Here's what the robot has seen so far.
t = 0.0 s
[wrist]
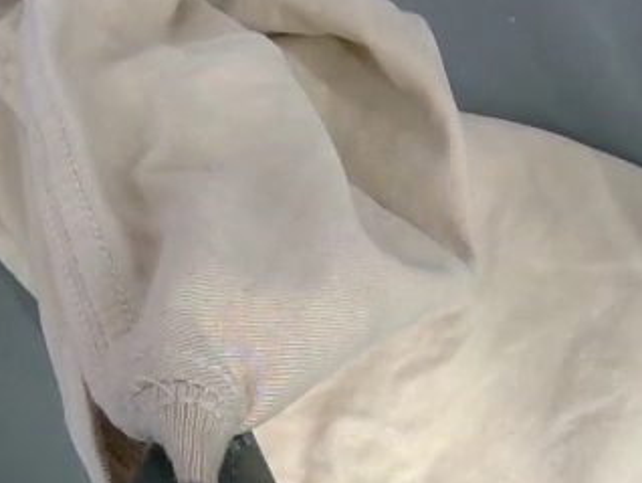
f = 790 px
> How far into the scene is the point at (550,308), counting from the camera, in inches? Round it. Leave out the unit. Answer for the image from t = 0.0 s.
15
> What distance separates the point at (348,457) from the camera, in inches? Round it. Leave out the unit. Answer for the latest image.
14
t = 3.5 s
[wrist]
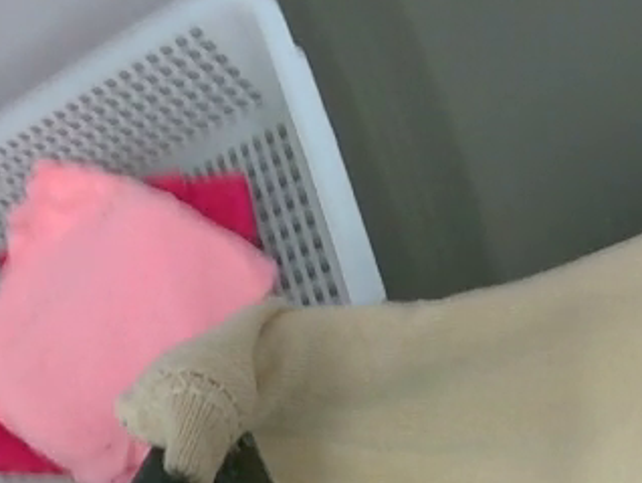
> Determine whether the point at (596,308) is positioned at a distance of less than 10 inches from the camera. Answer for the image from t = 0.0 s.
no
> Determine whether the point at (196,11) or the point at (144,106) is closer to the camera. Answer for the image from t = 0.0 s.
point at (144,106)
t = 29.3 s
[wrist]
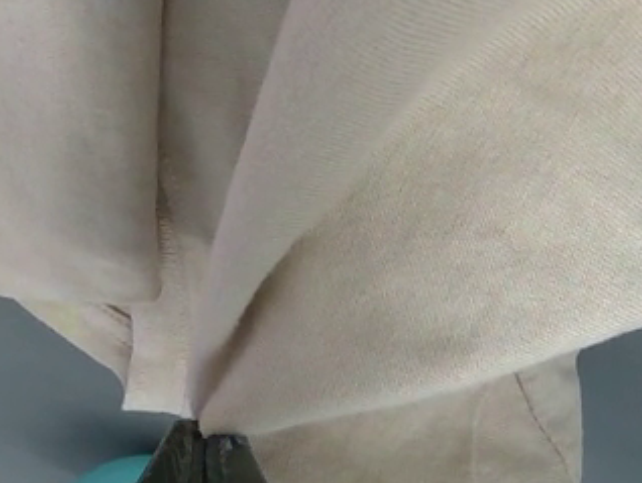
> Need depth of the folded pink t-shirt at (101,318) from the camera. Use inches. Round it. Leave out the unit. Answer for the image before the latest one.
20
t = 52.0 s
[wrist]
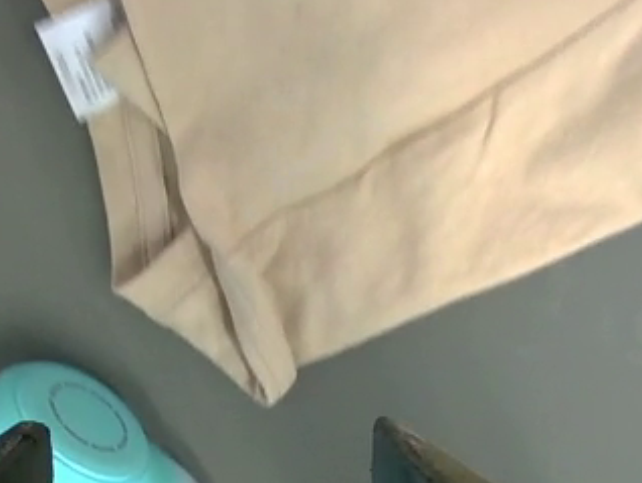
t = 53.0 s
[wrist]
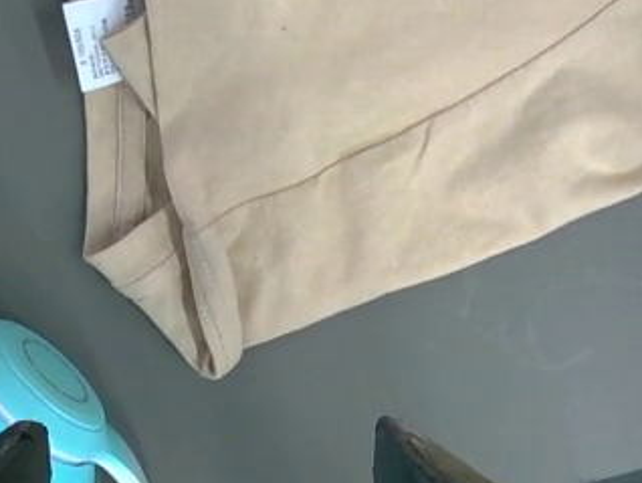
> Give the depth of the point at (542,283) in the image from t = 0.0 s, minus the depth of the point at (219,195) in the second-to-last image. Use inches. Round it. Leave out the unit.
4
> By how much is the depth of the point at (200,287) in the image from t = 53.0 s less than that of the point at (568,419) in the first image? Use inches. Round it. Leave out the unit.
3
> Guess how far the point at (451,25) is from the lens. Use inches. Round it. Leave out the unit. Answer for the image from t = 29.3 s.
5
